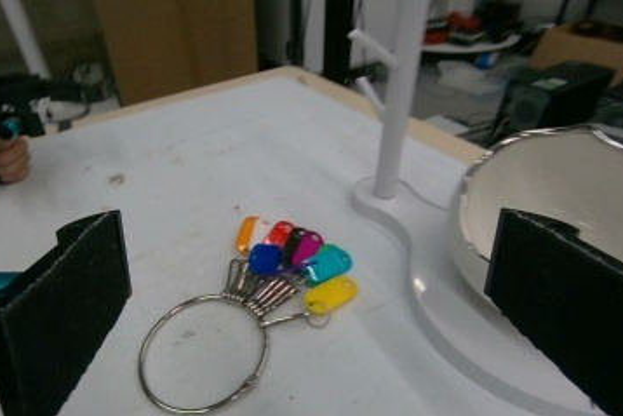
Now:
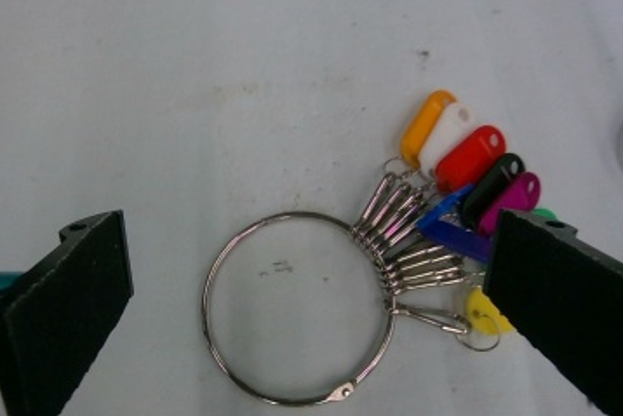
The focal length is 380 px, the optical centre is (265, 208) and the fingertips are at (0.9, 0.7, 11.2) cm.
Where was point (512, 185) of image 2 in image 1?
[302, 240]
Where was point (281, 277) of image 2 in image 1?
[189, 341]
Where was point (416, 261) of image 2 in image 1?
[266, 293]
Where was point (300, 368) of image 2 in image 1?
[218, 385]
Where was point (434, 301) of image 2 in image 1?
[288, 312]
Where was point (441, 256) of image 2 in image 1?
[279, 283]
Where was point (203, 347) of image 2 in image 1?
[148, 403]
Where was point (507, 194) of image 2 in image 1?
[301, 244]
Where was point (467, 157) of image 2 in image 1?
[274, 237]
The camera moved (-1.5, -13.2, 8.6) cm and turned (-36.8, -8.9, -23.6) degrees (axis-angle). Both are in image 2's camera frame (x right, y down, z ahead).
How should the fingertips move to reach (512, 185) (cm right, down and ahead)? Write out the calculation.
Match in image 1: (302, 240)
Lens distortion: small
Corrected for the turn = (302, 240) rotated by (36.8, 8.9, 23.6) degrees = (412, 6)
Shift in y = 6 - 185 = -179 px
Pixels from centre = 6 - 208 = -202 px
Depth = (focal length × move down - pixels from centre × move ahead) / shift = (380 × (-13.2) - (-202) × 8.6) / (-179) = (-5016 - (-1737.2)) / (-179) = -3278.8 / (-179) = 18.3 cm
Right of the camera = (x - centre x) × depth / focal length = (512 - 265) × 18.3 / 380 = 11.9 cm
Down from the camera = (y - centre y) × depth / focal length = (185 - 208) × 18.3 / 380 = -1.1 cm
Offset = (right, down, depth) - fingertips = (11.9, -1.1, 18.3) - (0.9, 0.7, 11.2) = (11.0, -1.8, 7.1) cm
Would closing now pinch that exact spot? no
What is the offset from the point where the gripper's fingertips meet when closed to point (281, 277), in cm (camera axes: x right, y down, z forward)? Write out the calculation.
Match in image 1: (189, 341)
Lens distortion: small
Corrected for the turn = (189, 341) rotated by (36.8, 8.9, 23.6) degrees = (254, 65)
Shift in y = 65 - 277 = -212 px
Pixels from centre = 65 - 208 = -143 px
Depth = (focal length × move down - pixels from centre × move ahead) / shift = (380 × (-13.2) - (-143) × 8.6) / (-212) = (-5016 - (-1229.8)) / (-212) = -3786.2 / (-212) = 17.9 cm
Right of the camera = (x - centre x) × depth / focal length = (281 - 265) × 17.9 / 380 = 0.8 cm
Down from the camera = (y - centre y) × depth / focal length = (277 - 208) × 17.9 / 380 = 3.3 cm
Offset = (right, down, depth) - fingertips = (0.8, 3.3, 17.9) - (0.9, 0.7, 11.2) = (-0.1, 2.6, 6.7) cm
Would closing now pinch that exact spot? no
